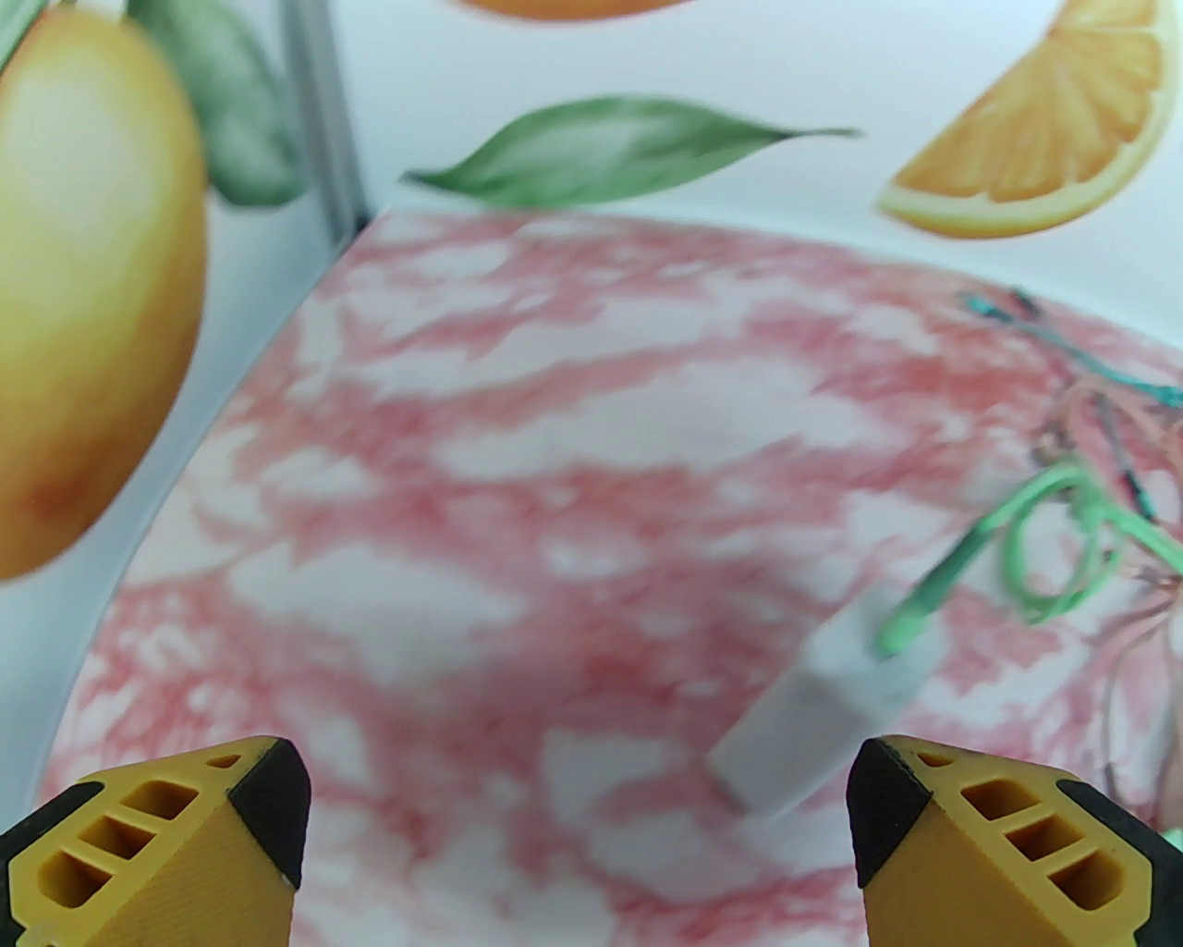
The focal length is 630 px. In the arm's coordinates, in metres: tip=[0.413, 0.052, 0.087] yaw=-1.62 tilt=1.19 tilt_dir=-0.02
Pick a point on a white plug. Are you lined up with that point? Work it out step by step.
White plug: pixel (818, 718)
Spot straight below the gripper: (563, 833)
Offset right in the picture ≈ 0.059 m
Offset up in the picture ≈ 0.012 m
Picture right, in the arm's axes = (cos(yaw), sin(yaw)) = (cos(-1.62), sin(-1.62)) = (-0.049, -0.999)
Picture up, in the arm's axes = (-sin(yaw), cos(yaw)) = (0.999, -0.049)
Move = offset right × picture right + offset up × picture up = 0.059 × (-0.049, -0.999) + 0.012 × (0.999, -0.049) = (0.009, -0.060) m
Target = tip + move = (0.413, 0.052) + (0.009, -0.060) = (0.422, -0.008) m
Length of the move = √(0.009² + (-0.060)²) = 0.061 m
Lined up (within 0.02 m)? 0.061 ≥ 0.02, so no
